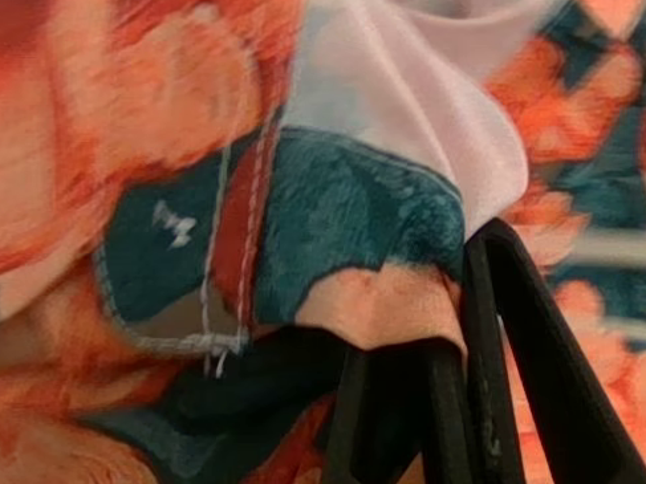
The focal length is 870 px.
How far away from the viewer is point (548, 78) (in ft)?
1.069

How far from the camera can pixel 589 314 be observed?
329 millimetres

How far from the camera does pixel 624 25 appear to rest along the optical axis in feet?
1.087

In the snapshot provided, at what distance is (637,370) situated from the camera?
13.11 inches

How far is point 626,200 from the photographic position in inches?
13.21

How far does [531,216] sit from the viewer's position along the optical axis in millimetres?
325
